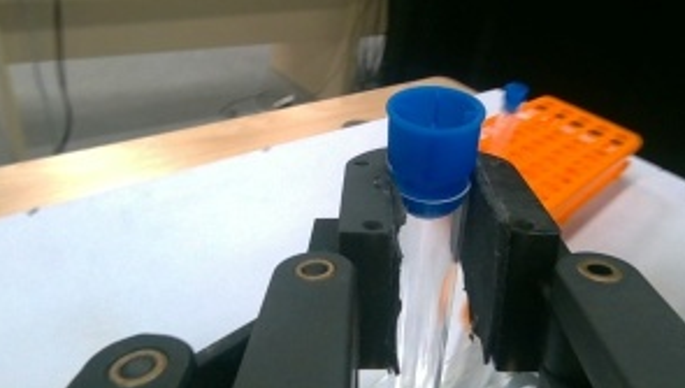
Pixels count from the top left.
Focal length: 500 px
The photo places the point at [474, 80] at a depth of 5ft.
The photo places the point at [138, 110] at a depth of 6ft.
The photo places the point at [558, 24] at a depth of 4ft.
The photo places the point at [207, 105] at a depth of 7ft.
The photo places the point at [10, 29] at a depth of 4ft.
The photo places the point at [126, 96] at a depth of 6ft.
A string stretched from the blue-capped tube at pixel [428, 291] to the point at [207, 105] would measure 7ft.
